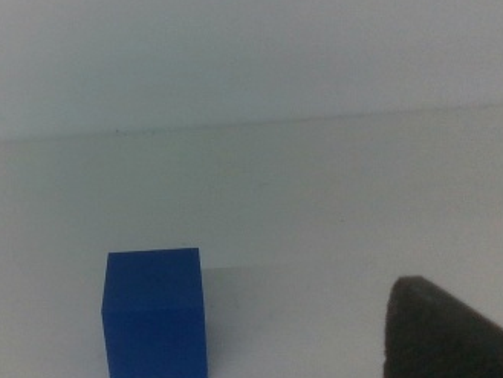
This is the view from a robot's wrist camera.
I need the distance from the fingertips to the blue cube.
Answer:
About 22.3 centimeters
